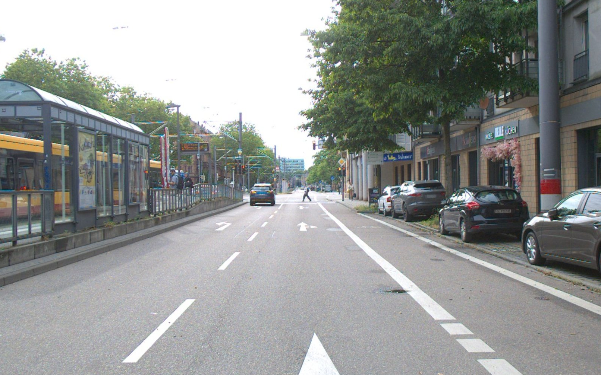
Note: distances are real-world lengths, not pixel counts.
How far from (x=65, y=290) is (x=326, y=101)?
28.1m

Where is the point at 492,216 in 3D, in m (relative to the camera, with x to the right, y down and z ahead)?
(5.05, 0.74, 15.68)

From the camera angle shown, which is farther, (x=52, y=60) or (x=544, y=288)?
(x=52, y=60)

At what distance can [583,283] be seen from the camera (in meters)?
9.19

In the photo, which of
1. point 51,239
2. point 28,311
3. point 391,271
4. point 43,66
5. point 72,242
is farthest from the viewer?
point 43,66

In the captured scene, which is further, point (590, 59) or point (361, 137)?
point (361, 137)

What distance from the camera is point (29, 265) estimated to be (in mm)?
10246

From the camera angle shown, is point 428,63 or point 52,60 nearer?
point 428,63

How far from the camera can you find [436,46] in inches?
750

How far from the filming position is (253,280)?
964 centimetres

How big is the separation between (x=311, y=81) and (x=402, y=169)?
20175 millimetres

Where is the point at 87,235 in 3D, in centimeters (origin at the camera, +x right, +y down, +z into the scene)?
(-493, 107, 1412)

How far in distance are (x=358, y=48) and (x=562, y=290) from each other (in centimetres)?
1358

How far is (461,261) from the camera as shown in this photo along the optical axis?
472 inches

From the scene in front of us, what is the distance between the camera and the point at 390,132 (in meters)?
39.8

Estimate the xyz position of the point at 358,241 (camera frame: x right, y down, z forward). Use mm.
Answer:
(1589, 1430, 16598)

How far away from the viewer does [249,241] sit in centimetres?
1627

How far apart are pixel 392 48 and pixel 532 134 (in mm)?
7923

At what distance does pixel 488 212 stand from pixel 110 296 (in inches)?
415

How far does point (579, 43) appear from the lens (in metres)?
20.1

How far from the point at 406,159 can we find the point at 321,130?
50.7 ft

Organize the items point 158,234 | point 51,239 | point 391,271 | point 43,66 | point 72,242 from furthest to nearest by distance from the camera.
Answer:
point 43,66 → point 158,234 → point 72,242 → point 51,239 → point 391,271

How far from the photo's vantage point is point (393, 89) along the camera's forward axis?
20845mm
